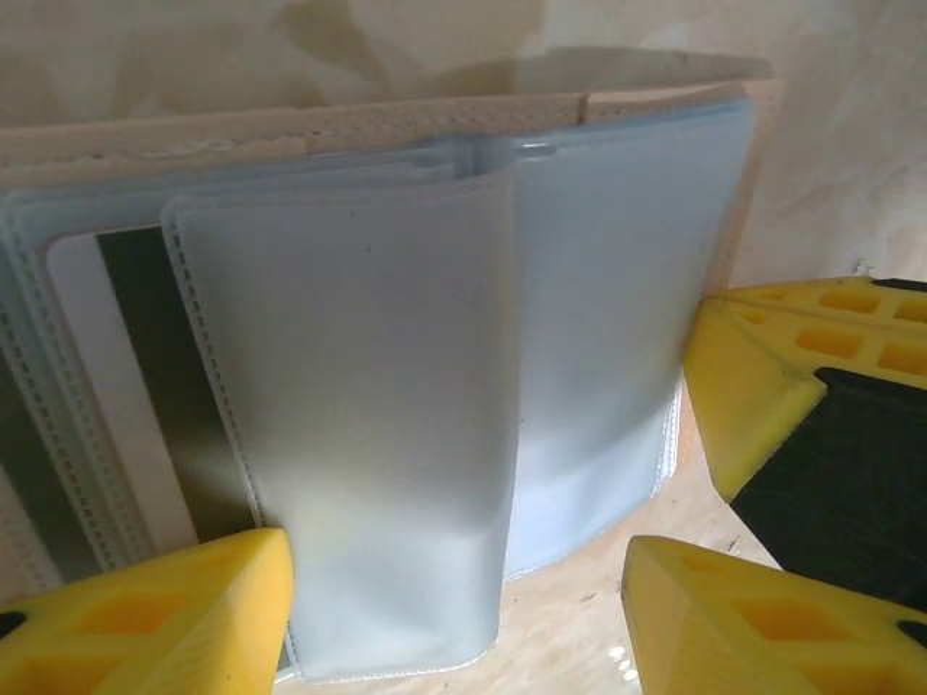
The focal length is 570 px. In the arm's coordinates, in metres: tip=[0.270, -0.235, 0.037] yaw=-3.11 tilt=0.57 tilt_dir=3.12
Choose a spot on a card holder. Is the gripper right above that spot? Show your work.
Card holder: at (352, 312)
Spot straight below the gripper: (432, 527)
Error right in the picture: about -0.011 m
Error up in the picture: about 0.042 m
Picture right, in the arm's axes = (cos(yaw), sin(yaw)) = (cos(-3.11), sin(-3.11)) = (-1.000, -0.032)
Picture up, in the arm's axes = (-sin(yaw), cos(yaw)) = (0.032, -1.000)
Move = error right * picture right + error up * picture up = -0.011 * (-1.000, -0.032) + 0.042 * (0.032, -1.000) = (0.012, -0.042) m
Goal = tip + move = (0.270, -0.235) + (0.012, -0.042) = (0.282, -0.277) m
Length of the move = sqrt(0.012^2 + (-0.042)^2) = 0.044 m
Lined up (within 0.02 m)? 0.044 >= 0.02, so no
